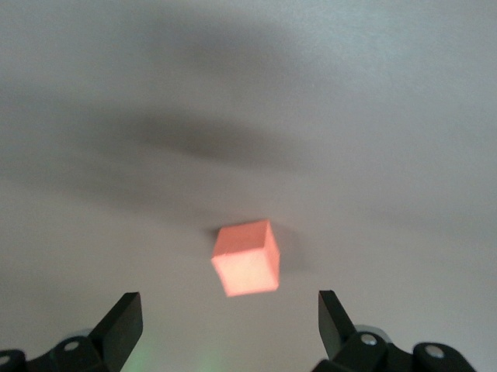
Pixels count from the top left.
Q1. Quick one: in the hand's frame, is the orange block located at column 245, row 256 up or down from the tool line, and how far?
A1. 0.035 m down.

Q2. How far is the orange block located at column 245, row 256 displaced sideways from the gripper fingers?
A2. 0.007 m right.

